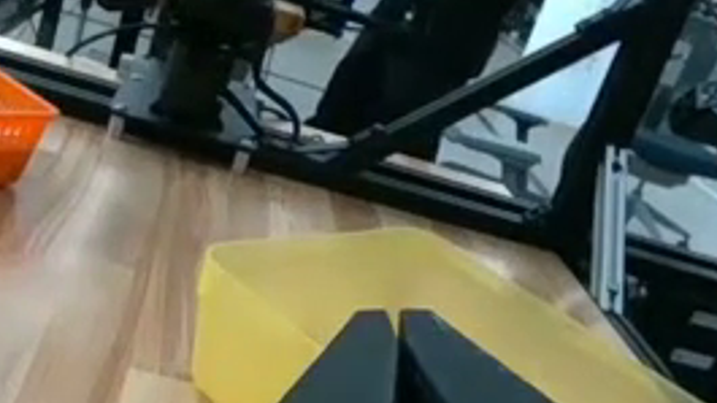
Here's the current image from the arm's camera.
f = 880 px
Please give distance of the point at 361,277 from the point at 588,198.
(A) 14.3in
(B) 52.8in
(C) 7.5in
(D) 27.5in
-> (A)
Report the depth difference of the point at 361,277 with respect to the point at 231,401.
(A) 2.3in
(B) 9.0in
(C) 4.6in
-> (C)
How far is the point at 231,401 located from the point at 58,285?
(A) 5.3in
(B) 11.1in
-> (A)
depth from camera for the point at 315,288
(A) 34.9in
(B) 19.7in
-> (B)
The point at 588,198 closer than the point at 409,336?
(A) Yes
(B) No
-> (B)
The point at 215,201 vs the point at 58,285: how much deeper into the scene is the first?
(A) 7.6in
(B) 4.8in
-> (A)
